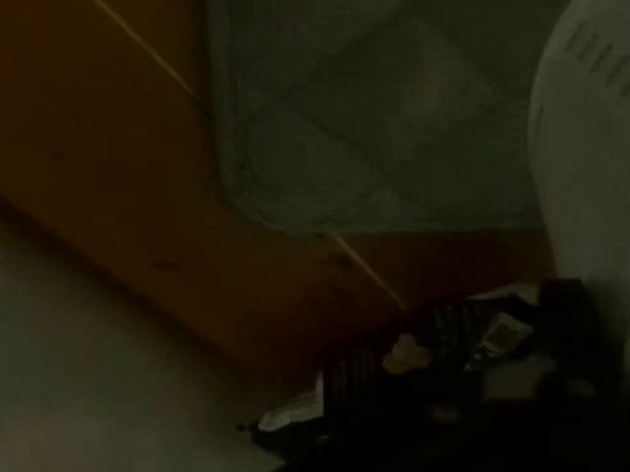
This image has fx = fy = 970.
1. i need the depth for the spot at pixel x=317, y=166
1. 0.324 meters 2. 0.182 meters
1.
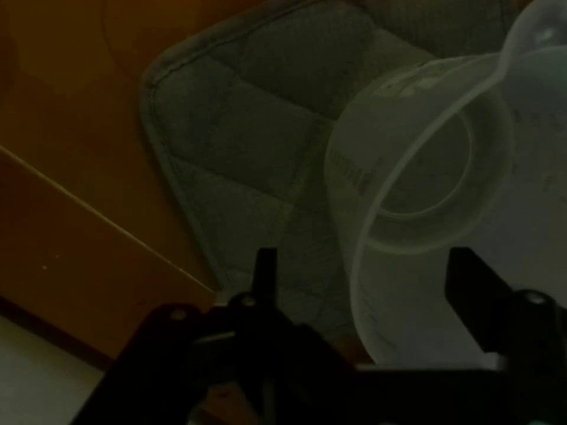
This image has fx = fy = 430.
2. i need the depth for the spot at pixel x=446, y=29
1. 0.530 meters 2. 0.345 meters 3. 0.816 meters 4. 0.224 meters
4.
